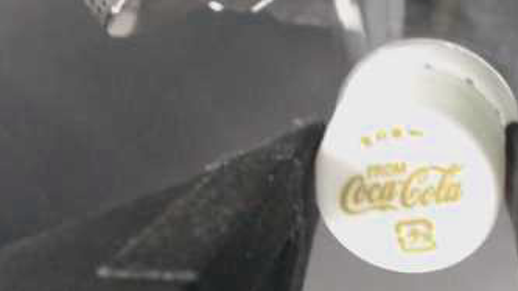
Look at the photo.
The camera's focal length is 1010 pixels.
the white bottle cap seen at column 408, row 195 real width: 3 cm
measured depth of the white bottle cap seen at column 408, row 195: 17 cm
